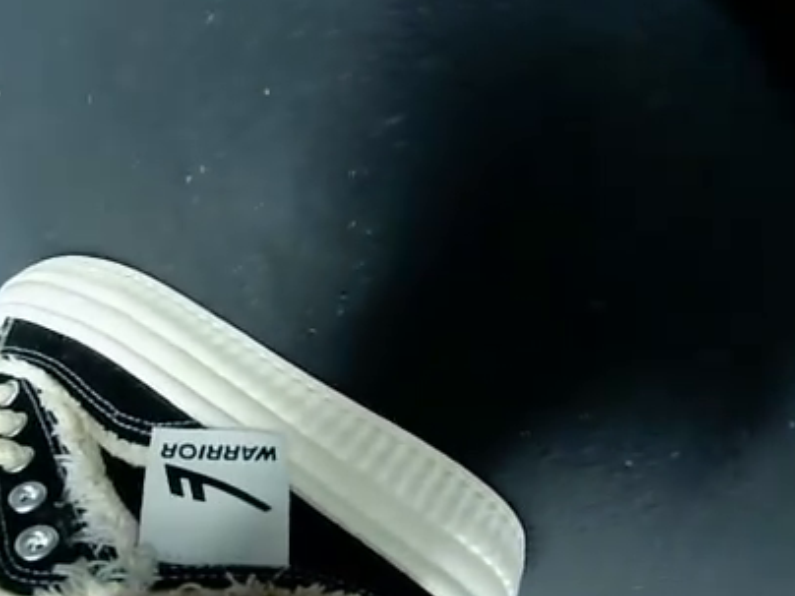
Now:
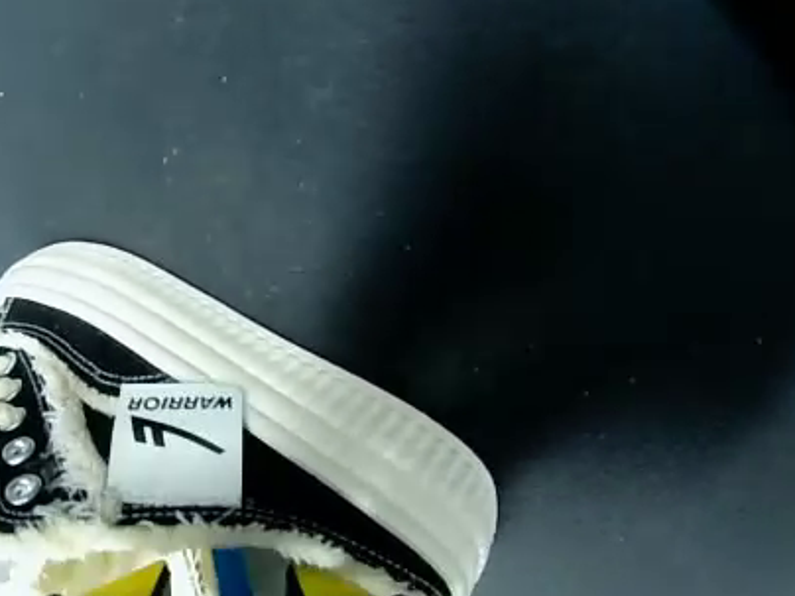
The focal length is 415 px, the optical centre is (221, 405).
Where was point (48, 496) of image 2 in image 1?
[68, 552]
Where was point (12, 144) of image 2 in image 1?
[9, 148]
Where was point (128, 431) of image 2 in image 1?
[163, 482]
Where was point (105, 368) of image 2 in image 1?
[123, 410]
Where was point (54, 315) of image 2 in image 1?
[61, 343]
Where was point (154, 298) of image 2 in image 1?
[173, 328]
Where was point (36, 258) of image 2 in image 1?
[35, 273]
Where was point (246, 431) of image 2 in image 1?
[290, 486]
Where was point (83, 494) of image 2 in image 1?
[111, 552]
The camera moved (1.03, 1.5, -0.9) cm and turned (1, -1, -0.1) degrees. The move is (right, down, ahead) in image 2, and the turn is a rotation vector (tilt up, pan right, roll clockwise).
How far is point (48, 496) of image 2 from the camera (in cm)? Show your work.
In image 1: (68, 552)
Lens distortion: too large to triangulate
Depth by eye: about 10.5 cm
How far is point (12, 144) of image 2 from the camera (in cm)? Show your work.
In image 1: (9, 148)
Lens distortion: too large to triangulate
Depth by eye: about 15.8 cm
